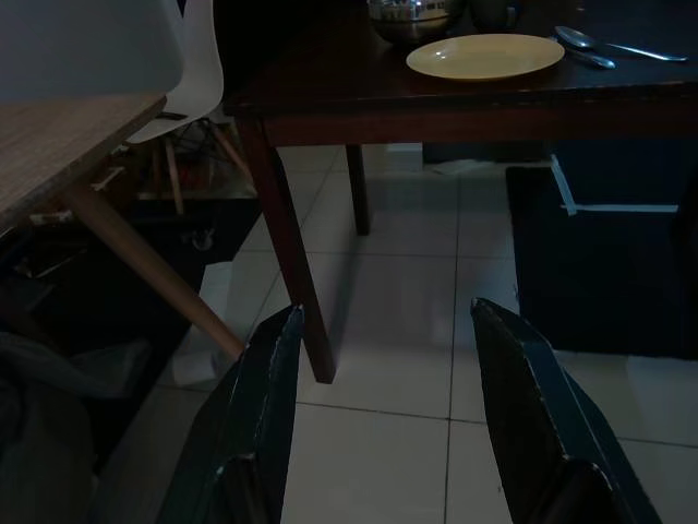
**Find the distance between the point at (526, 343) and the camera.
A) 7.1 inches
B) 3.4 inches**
B)

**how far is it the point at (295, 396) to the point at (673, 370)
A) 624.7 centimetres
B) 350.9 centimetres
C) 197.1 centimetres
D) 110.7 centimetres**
D)

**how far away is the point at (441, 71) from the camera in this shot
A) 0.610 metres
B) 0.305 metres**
A)

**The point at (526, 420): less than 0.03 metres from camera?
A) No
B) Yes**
A)

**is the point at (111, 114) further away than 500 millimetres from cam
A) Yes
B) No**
A)

